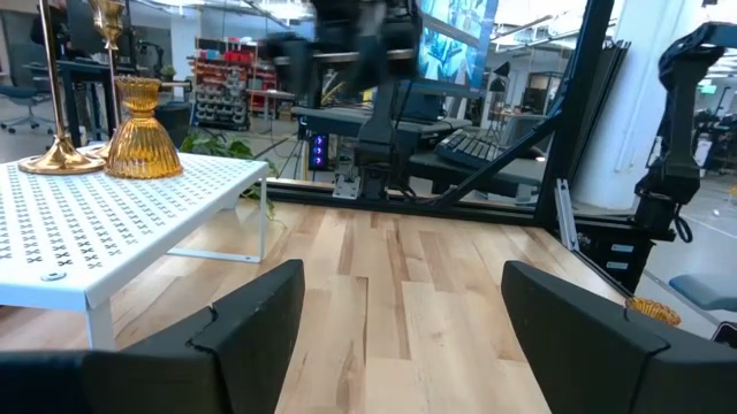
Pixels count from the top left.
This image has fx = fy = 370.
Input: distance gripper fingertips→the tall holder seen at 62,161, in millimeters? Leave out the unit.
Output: 438
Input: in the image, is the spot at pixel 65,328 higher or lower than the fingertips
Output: lower
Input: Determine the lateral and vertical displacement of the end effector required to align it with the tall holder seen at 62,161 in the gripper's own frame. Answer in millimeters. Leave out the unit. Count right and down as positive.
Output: [-334, 28]
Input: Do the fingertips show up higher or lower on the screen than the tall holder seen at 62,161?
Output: lower
